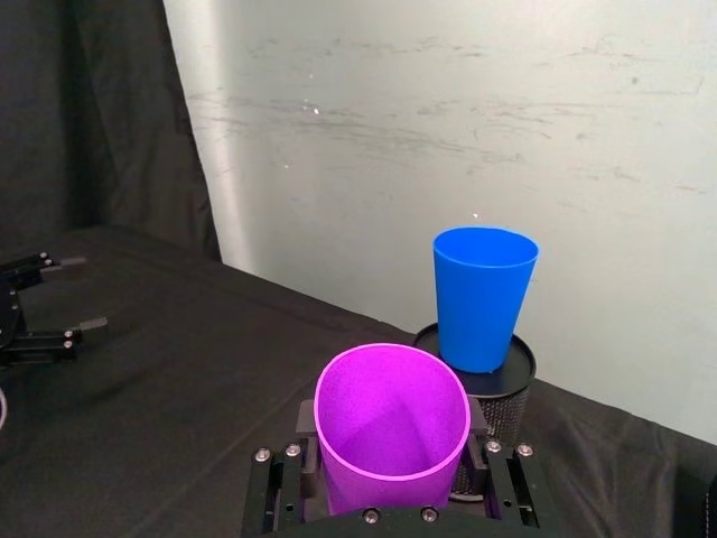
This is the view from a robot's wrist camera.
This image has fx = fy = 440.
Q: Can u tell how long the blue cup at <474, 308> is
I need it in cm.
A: 9.8 centimeters.
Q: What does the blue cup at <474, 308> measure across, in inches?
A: 2.0 inches.
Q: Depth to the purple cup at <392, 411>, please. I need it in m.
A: 0.167 meters.
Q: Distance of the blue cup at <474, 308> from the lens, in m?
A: 0.263 meters.
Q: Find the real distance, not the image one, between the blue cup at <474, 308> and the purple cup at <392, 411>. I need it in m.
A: 0.116 meters.
